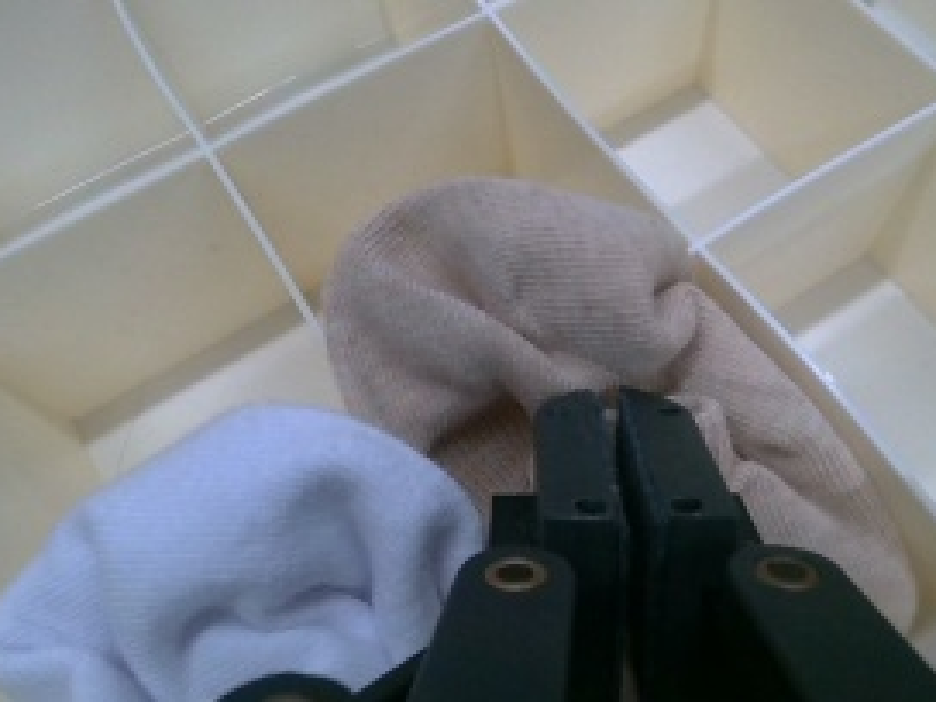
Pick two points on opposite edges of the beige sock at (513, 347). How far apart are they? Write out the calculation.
Real size ≈ 7.3 cm
Opposite edges: (328, 296), (838, 439)
Size in pixels = √((838 − 328)² + (439 − 296)²) = 530 px
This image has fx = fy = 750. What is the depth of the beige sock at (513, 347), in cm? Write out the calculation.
Distance from the camera = focal length × real size ÷ size in pixels = 750 × 7.3 ÷ 530 = 10.3 cm
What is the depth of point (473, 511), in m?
0.093
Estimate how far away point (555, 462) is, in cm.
8.0
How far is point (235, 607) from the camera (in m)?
0.088
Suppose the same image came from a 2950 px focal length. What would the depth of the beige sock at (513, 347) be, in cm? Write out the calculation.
Distance from the camera = focal length × real size ÷ size in pixels = 2950 × 7.3 ÷ 530 = 40.6 cm
